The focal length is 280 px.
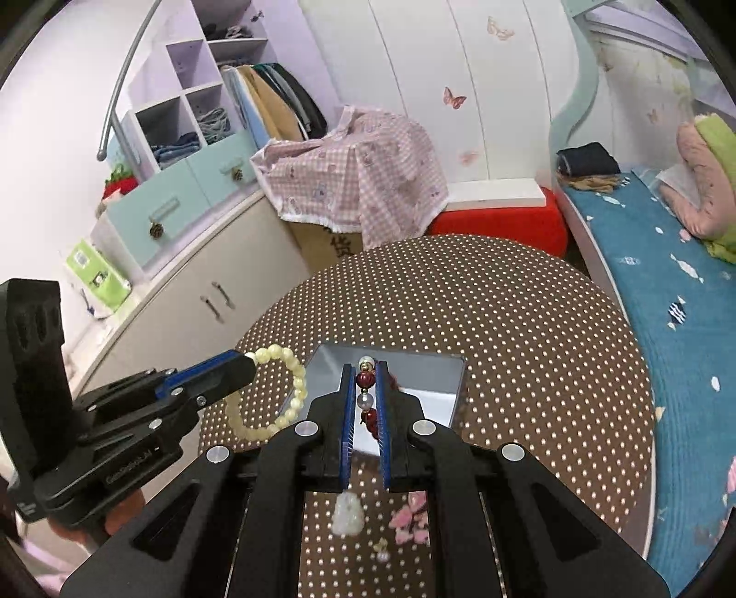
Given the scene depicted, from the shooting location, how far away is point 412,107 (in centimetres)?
127.0

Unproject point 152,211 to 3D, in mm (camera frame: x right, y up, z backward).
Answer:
(-709, 319, -732)

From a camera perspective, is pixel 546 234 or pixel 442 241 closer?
pixel 442 241

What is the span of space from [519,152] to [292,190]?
1.230 meters

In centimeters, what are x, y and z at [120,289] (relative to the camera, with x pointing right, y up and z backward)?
(-88.0, 6.2, -75.8)

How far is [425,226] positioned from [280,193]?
66.6 centimetres

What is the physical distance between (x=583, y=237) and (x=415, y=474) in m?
1.259

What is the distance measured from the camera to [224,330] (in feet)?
3.041

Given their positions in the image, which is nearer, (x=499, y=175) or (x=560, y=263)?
(x=560, y=263)

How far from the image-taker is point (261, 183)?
1.058 m

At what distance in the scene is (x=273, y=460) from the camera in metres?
0.065

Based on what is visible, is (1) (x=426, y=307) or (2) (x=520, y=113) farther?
(2) (x=520, y=113)

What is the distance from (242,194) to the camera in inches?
42.74

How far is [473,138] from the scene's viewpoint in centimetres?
128.7

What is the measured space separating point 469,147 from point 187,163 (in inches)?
55.05

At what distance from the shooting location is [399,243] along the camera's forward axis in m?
0.517

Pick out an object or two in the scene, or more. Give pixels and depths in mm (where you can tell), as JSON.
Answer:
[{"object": "cream bracelet", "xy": [276, 396]}, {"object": "tin", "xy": [414, 368], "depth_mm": 253}]

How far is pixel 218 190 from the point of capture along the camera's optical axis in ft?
3.193
